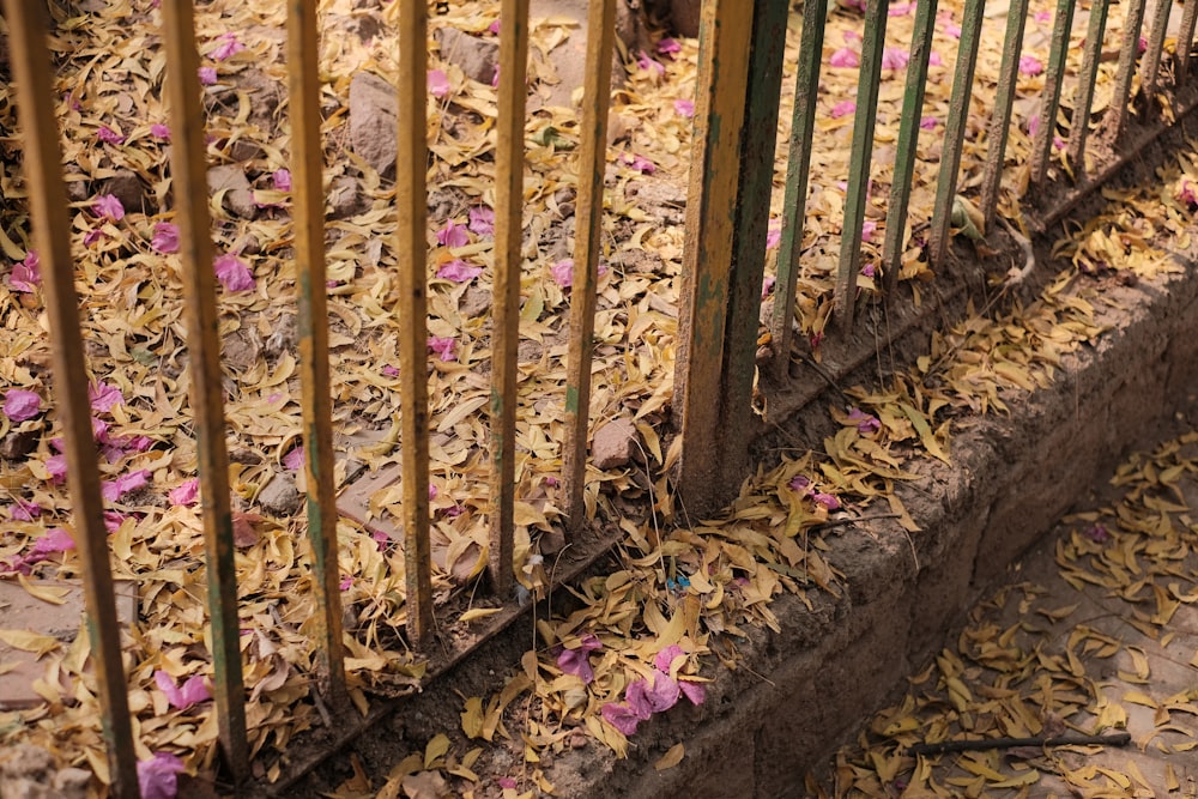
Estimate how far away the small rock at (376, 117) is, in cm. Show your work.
Opposite edges: (373, 74), (373, 169)
True size ≈ 20.0 cm
Size in the image = 169 − 74 = 95 px
Focal length ≈ 1270 px
Distance = focal length × true size / size in the image = 1270 × 20.0 / 95 = 267.4 cm
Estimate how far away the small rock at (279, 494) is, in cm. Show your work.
Opposite edges: (279, 472), (279, 516)
True size ≈ 7.0 cm
Size in the image = 516 − 472 = 44 px
Distance = focal length × true size / size in the image = 1270 × 7.0 / 44 = 202.0 cm
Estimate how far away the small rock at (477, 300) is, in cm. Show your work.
Opposite edges: (459, 303), (492, 303)
True size ≈ 6.3 cm
Size in the image = 492 − 459 = 33 px
Distance = focal length × true size / size in the image = 1270 × 6.3 / 33 = 242.5 cm
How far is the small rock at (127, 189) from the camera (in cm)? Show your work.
Opposite edges: (109, 177), (153, 212)
True size ≈ 11.4 cm
Size in the image = √((153 − 109)² + (212 − 177)²) = 56 px
Distance = focal length × true size / size in the image = 1270 × 11.4 / 56 = 258.5 cm
